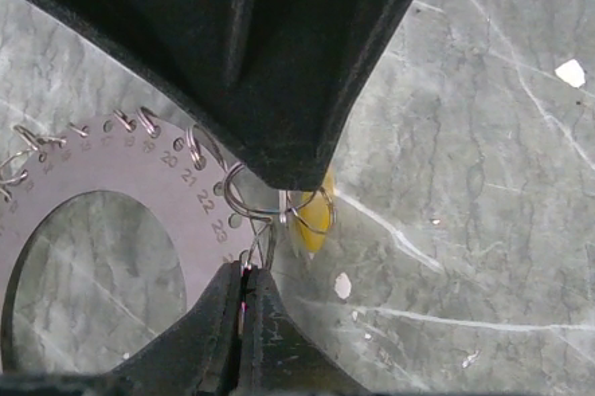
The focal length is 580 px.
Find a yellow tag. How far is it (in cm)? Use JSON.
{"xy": [314, 212], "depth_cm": 20.4}
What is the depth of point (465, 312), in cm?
18.8
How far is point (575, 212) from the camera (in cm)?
18.7
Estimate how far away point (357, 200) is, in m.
0.203
